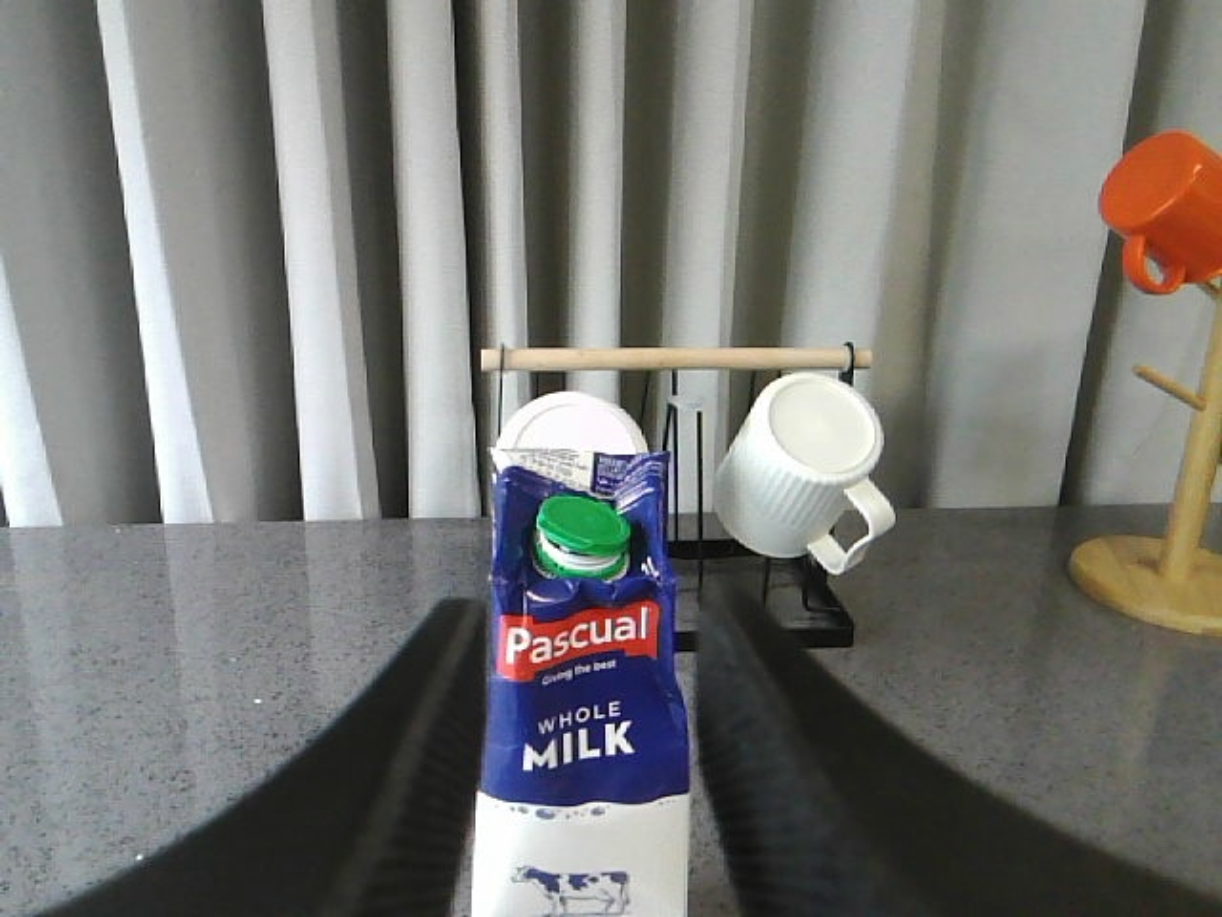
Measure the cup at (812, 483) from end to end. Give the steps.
True span: about 11.5 cm
Endpoints: (773, 556), (860, 395)
Span in the image = sqrt((860 - 773)^2 + (556 - 395)^2) = 183 px
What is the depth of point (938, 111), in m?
0.744
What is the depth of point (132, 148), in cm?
64.5
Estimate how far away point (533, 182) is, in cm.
70.2
